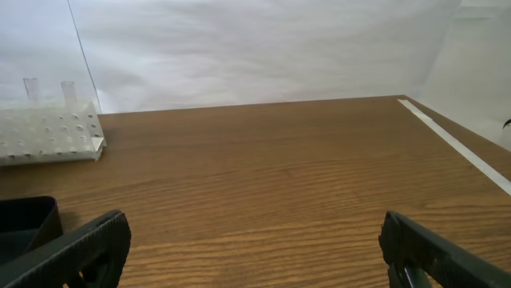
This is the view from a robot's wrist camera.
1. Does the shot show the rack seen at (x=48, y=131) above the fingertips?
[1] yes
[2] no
1
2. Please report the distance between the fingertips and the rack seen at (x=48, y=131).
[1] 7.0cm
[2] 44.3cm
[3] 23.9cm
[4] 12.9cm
2
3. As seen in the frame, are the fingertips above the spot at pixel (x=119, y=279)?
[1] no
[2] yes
2
